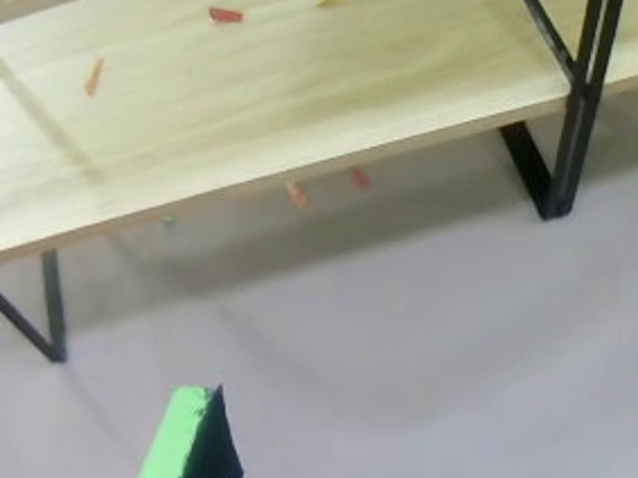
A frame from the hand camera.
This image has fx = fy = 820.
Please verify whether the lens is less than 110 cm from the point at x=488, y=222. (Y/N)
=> Y
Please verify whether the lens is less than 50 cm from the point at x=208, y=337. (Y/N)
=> N
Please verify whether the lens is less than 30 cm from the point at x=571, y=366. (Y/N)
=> N
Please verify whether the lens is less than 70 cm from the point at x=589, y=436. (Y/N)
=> Y
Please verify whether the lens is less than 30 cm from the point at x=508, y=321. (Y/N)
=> N
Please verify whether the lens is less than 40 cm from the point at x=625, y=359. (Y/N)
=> N
